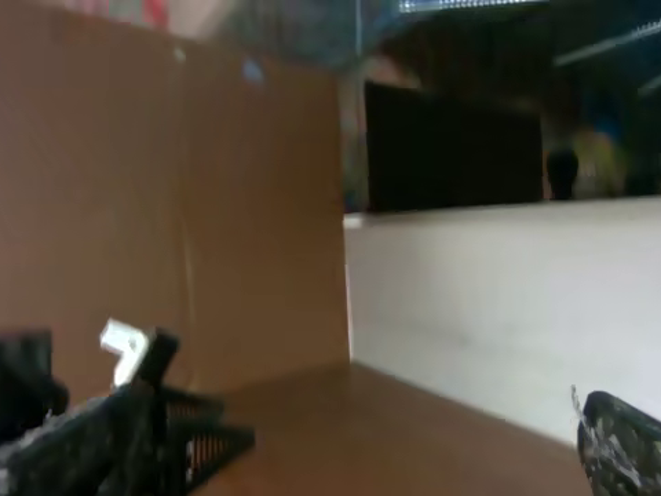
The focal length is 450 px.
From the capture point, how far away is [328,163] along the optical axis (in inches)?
45.63

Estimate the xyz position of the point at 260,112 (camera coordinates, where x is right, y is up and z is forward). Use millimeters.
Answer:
(-159, 316, 1059)

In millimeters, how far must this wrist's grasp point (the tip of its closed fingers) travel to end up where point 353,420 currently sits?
782

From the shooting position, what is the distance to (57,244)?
0.851 metres

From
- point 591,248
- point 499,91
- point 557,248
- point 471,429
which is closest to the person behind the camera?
point 591,248

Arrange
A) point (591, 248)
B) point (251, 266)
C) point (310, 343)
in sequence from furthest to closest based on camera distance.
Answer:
point (310, 343) → point (251, 266) → point (591, 248)

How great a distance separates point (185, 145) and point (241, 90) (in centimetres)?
18.6

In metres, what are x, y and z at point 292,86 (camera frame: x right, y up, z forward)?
(-0.090, 0.395, 1.100)

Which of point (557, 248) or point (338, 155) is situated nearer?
point (557, 248)

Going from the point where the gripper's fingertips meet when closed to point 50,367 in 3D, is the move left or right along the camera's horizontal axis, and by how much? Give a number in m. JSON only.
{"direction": "left", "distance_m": 0.222}

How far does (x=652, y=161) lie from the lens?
1174 mm

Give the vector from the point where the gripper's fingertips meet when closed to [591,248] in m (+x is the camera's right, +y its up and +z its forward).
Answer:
(0.388, 0.034, 0.550)

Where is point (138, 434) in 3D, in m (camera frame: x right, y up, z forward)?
(-0.039, -0.038, 0.094)

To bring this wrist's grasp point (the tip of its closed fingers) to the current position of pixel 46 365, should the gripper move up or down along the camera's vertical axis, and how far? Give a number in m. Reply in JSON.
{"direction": "down", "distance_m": 0.054}

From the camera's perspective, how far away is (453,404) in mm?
865

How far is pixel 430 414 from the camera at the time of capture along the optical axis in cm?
82.9

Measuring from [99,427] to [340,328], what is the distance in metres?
1.119

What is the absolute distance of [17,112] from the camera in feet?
2.670

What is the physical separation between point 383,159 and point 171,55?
57.2 cm

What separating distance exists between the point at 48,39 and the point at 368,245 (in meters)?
0.755

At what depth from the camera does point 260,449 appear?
733 mm

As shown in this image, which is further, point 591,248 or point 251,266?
point 251,266

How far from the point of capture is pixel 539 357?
726 millimetres

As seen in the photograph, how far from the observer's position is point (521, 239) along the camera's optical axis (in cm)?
74.7

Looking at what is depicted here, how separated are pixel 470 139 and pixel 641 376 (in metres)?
0.822

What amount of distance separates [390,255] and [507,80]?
0.661 m

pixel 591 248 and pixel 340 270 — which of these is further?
pixel 340 270
